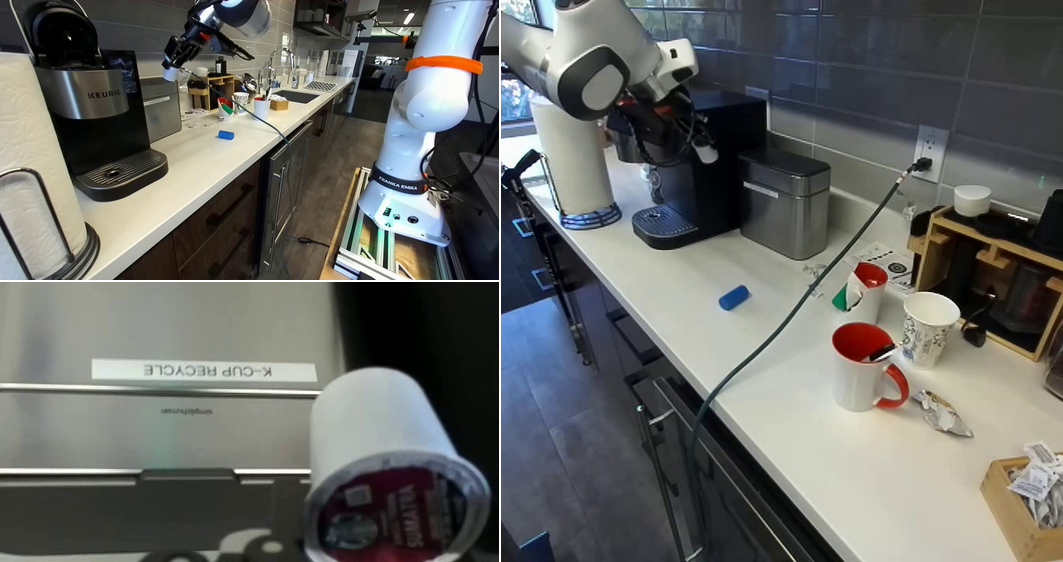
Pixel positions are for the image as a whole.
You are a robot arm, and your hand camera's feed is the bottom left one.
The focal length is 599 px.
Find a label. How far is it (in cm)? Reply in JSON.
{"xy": [203, 371], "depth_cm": 31.8}
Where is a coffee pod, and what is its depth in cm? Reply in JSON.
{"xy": [394, 475], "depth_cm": 14.9}
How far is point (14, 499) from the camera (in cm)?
28.9
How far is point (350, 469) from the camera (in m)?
0.145
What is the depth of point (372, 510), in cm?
15.3
